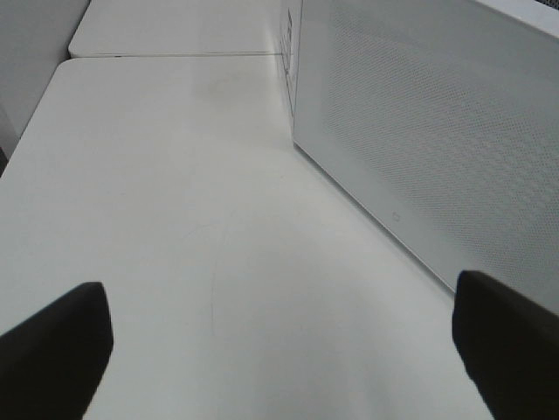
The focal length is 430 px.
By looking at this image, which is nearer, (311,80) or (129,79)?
(311,80)

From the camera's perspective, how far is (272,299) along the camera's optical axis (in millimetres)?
404

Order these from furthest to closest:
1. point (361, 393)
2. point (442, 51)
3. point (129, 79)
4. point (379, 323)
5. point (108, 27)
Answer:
point (108, 27), point (129, 79), point (379, 323), point (361, 393), point (442, 51)

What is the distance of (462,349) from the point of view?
117 millimetres

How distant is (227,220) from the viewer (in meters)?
0.47

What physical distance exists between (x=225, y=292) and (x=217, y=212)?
0.329 ft

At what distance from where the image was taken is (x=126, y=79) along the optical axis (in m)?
0.64

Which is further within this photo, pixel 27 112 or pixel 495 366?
pixel 27 112

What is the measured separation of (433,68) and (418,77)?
1.6 cm

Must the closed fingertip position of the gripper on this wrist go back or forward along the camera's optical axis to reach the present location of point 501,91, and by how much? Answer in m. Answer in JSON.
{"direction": "forward", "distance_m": 0.160}

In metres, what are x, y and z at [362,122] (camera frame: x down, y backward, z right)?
(-0.065, -0.410, 0.081)

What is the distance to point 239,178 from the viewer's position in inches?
20.11

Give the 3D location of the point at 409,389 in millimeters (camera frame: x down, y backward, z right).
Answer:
(161, -352, 106)

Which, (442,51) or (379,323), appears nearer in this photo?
(442,51)

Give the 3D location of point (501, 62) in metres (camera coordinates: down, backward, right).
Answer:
(-0.080, -0.273, 0.140)

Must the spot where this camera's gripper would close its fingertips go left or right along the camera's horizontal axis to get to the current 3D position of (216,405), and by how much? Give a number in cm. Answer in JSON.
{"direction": "left", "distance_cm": 4.8}

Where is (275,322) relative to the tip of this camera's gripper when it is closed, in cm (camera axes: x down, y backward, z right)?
(8.7, -26.8, -0.2)

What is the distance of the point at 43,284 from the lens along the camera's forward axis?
1.346 ft

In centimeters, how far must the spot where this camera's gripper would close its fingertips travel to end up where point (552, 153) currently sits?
23.2

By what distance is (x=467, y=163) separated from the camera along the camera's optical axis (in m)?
0.33

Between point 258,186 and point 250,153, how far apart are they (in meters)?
0.06

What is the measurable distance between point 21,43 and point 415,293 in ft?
1.85

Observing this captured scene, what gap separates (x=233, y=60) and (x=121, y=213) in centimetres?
33.0

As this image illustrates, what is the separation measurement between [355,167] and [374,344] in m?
0.17

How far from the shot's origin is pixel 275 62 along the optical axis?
683 millimetres

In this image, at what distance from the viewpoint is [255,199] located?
0.49 meters

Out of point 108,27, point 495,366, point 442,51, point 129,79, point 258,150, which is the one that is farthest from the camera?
point 108,27
